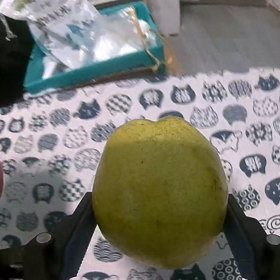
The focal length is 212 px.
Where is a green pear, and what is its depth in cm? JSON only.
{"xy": [159, 192], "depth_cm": 7.8}
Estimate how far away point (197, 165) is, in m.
0.084
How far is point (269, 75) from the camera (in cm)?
32.7
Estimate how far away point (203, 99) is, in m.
0.329
